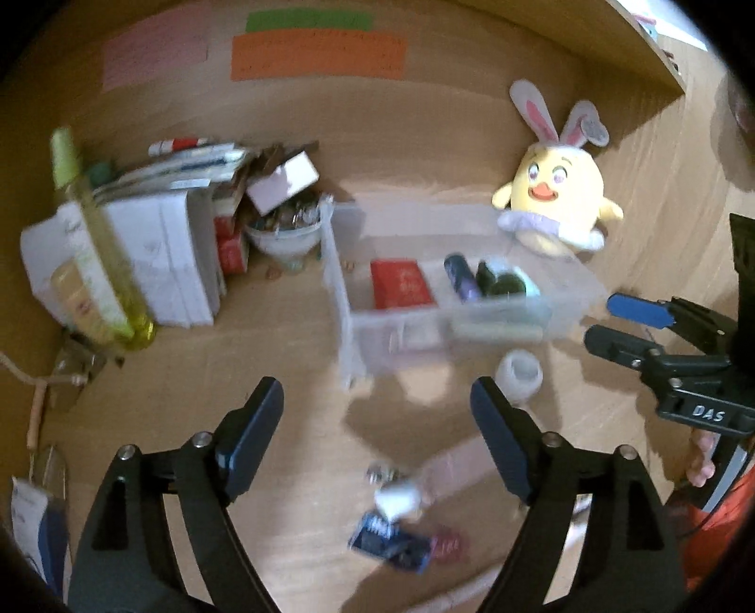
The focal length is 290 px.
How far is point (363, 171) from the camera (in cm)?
36.0
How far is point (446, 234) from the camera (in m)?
0.331
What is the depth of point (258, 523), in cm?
13.3
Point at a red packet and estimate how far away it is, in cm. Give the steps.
Pixel: (399, 284)
Edges: (373, 285), (424, 280)
Apparent size = sqrt((424 - 373)^2 + (285 - 280)^2) = 51 px
Real size: about 5.3 cm
Distance from the camera = focal length * real size / apparent size = 290 * 5.3 / 51 = 30.1 cm
